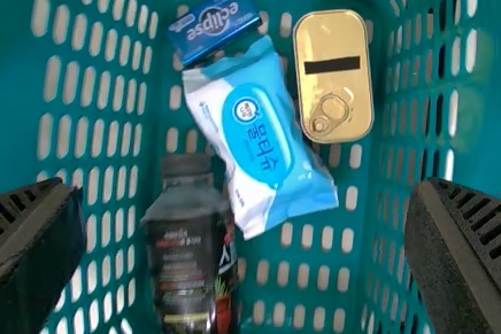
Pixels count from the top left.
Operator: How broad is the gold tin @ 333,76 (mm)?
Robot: Just about 56 mm.
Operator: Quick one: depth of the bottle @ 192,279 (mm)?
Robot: Its depth is about 332 mm.
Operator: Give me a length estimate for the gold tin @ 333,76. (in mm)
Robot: Roughly 100 mm at its longest.
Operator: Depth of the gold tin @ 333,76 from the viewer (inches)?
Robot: 13.6 in.
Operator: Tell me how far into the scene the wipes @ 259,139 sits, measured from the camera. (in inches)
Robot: I'd estimate 13.3 in.
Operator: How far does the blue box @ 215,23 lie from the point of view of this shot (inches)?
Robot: 14.6 in.
